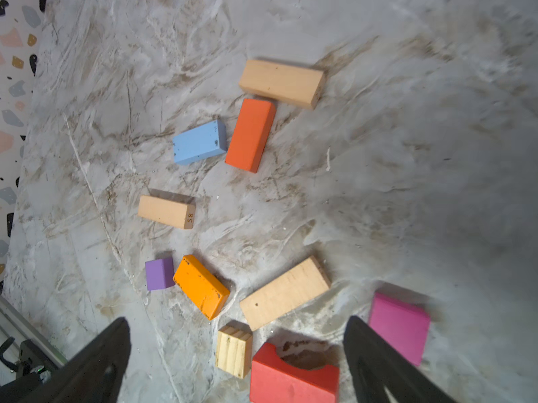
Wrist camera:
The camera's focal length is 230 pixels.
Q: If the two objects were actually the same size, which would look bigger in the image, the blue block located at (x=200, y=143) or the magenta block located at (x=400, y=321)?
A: the magenta block
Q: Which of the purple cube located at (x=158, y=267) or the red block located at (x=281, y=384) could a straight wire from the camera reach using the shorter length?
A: the red block
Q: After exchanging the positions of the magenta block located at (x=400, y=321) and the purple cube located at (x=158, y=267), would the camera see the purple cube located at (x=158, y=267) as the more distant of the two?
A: no
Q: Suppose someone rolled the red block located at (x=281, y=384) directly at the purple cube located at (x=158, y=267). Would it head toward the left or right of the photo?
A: left
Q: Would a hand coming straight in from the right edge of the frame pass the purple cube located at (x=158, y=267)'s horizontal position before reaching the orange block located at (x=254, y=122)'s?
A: no
